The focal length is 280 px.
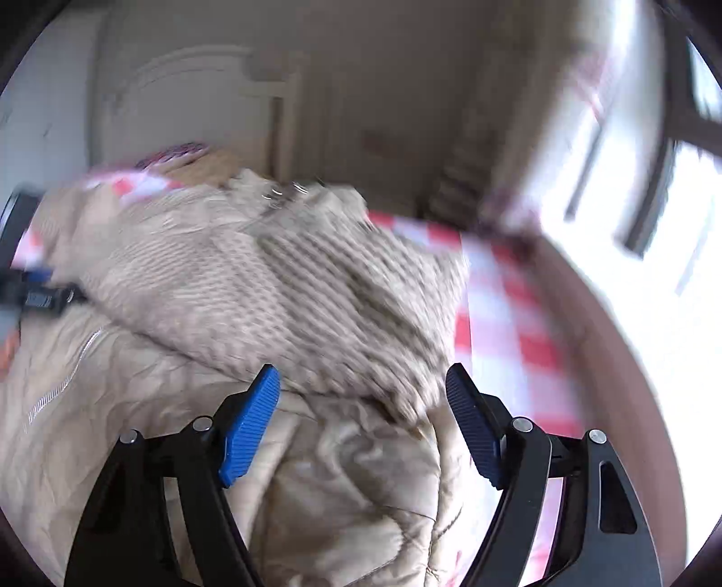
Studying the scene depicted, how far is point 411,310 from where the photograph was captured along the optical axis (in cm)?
19.3

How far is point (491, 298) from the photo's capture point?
278 mm

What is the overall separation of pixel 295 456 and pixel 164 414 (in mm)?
78

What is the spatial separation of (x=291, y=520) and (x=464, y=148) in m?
0.89

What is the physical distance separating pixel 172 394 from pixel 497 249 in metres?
0.44

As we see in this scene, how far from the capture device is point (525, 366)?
20.8 centimetres

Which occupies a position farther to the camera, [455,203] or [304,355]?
[455,203]

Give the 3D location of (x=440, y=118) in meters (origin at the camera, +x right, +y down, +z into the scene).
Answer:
(0.301, -0.708, 0.893)

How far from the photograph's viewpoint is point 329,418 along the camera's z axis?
0.14 meters

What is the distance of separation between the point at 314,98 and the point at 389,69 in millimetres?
326

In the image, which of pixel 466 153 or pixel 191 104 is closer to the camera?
pixel 466 153

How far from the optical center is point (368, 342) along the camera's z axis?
6.76 inches

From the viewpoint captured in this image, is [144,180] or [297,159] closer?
[144,180]

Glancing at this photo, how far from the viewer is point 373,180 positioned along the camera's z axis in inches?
43.27

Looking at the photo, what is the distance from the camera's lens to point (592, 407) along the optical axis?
0.18 m

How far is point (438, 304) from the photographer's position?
0.698 feet

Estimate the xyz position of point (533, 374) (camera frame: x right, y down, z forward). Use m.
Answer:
(0.148, 0.065, 0.204)

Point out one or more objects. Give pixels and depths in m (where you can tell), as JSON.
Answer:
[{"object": "knit sleeve", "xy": [316, 298]}, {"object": "jacket", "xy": [158, 429], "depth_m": 0.108}, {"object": "bright window", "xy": [654, 203]}]
